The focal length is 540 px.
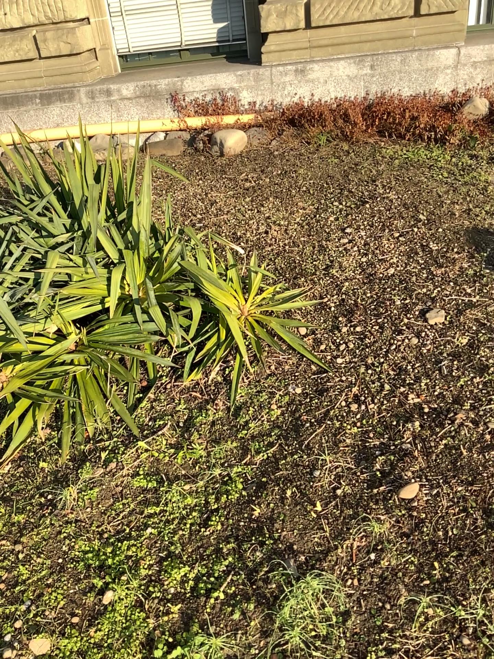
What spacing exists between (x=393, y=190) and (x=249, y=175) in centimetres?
115

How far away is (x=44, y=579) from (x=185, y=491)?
0.46m

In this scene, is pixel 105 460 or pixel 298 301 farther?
pixel 298 301

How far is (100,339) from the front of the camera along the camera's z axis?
2123 millimetres

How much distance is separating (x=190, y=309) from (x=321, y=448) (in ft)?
2.64

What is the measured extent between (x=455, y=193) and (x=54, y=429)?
2959mm

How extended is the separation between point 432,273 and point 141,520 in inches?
71.5

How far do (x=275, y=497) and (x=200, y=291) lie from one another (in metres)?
0.97

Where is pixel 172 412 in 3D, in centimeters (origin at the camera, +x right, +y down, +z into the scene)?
(-27, 33, 201)

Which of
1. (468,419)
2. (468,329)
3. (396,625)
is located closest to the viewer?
(396,625)

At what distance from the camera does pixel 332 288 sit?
104 inches

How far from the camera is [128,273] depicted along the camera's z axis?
88.0 inches

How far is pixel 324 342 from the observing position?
225 cm

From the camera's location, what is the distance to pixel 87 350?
2139mm

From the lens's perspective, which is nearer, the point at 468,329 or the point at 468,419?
the point at 468,419

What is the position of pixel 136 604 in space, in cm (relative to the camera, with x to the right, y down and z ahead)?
(-29, 74, 142)

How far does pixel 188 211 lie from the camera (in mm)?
3680

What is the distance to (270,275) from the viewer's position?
2736 mm

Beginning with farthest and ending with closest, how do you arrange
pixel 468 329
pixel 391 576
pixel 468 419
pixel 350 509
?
1. pixel 468 329
2. pixel 468 419
3. pixel 350 509
4. pixel 391 576

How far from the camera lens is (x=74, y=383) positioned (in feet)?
6.97

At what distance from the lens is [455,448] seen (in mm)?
1664

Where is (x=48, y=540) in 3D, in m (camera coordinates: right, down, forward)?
(-0.58, 0.65, 1.62)
